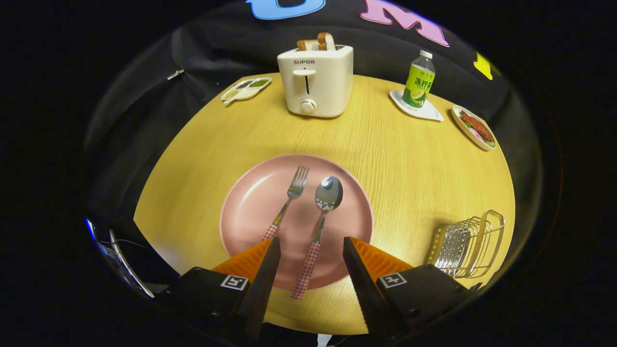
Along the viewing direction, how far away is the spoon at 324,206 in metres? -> Maybe 0.202 m.
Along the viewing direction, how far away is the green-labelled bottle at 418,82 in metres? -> Maybe 0.226 m.
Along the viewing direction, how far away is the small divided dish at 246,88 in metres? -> Maybe 0.402 m.
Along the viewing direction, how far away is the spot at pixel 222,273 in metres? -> Maybe 0.074 m.
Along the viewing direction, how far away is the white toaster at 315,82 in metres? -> Maybe 0.217 m.
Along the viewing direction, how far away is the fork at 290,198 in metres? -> Maybe 0.211 m.
